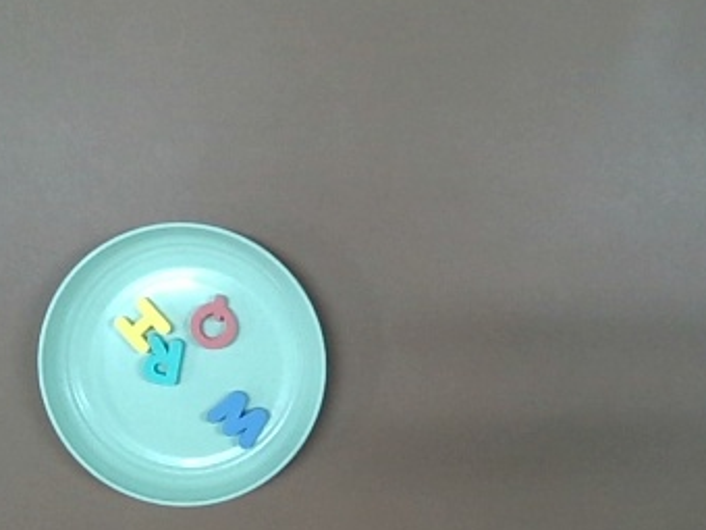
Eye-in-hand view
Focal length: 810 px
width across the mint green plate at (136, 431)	20 cm
